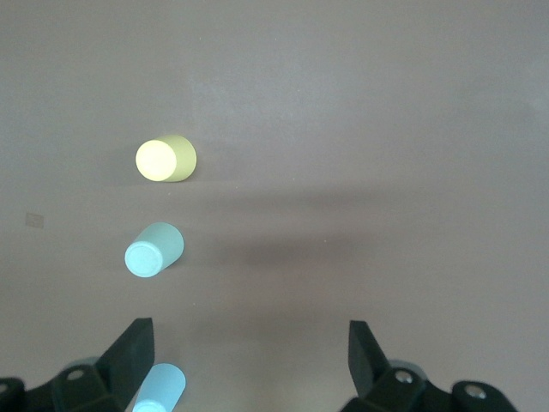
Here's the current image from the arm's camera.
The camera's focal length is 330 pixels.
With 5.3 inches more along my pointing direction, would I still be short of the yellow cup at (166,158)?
Yes.

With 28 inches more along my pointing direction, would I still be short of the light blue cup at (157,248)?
No.

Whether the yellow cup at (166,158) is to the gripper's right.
No.

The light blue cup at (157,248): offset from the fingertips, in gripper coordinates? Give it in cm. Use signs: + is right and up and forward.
(-16.0, -3.7, 31.8)

